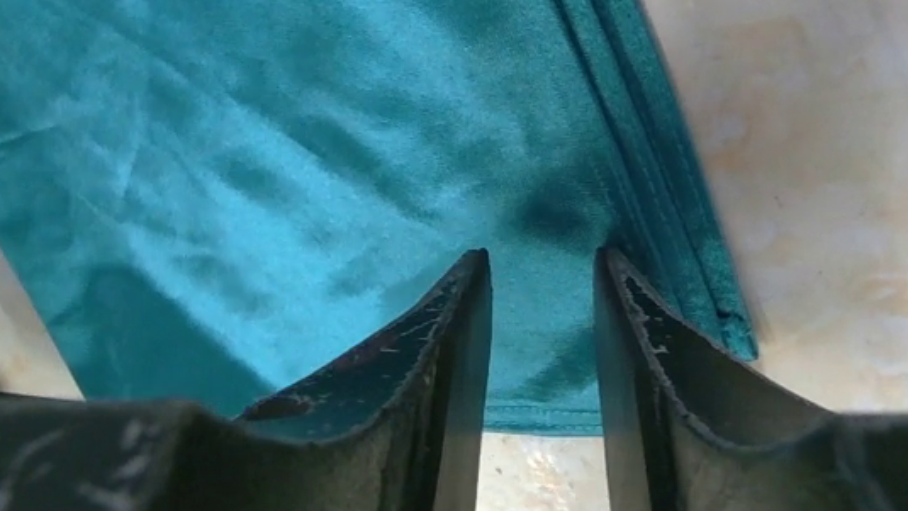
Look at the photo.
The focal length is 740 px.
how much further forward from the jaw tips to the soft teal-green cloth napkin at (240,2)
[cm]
The fingertips would draw level with the soft teal-green cloth napkin after a forward move of 5.4 centimetres.
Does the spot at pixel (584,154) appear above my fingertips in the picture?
Yes.
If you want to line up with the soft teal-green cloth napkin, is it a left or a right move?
To bring the tool in line with the soft teal-green cloth napkin, nudge it left.
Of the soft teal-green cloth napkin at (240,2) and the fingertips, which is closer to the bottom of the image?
The fingertips are closer to the bottom edge than the soft teal-green cloth napkin at (240,2).
